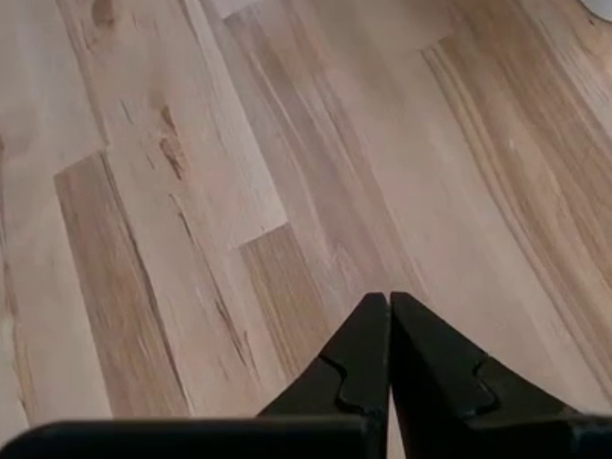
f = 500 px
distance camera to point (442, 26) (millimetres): 269
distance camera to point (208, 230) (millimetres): 283
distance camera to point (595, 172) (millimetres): 227
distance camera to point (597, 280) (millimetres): 216
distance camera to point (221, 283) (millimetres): 273
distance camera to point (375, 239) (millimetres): 252
